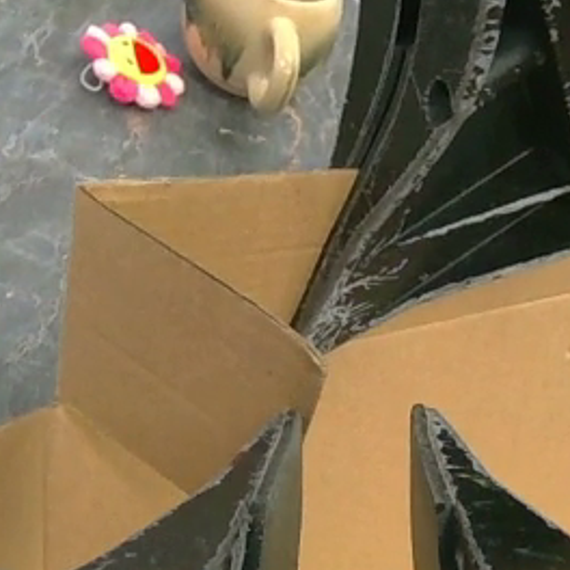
To push the rainbow plush flower at (132, 63) off the nearer of the photo's left and right edges, which side of it do I poke, left or right? Format: JSON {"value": "right"}
If the camera panned left, would the rainbow plush flower at (132, 63)'s distance from the centre of the view grow? Format: JSON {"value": "no"}
